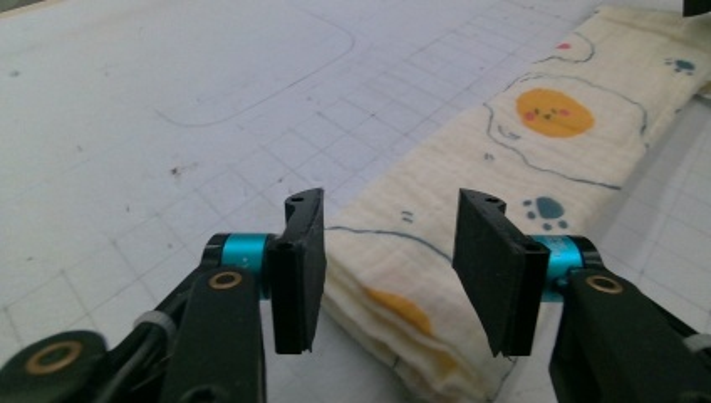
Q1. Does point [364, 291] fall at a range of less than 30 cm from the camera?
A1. yes

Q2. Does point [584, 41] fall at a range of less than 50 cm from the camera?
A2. yes

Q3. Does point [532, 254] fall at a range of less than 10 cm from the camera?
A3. yes

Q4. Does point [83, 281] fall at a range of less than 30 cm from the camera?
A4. yes

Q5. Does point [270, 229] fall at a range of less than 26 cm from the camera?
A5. yes

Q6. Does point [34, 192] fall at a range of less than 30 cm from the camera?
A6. yes

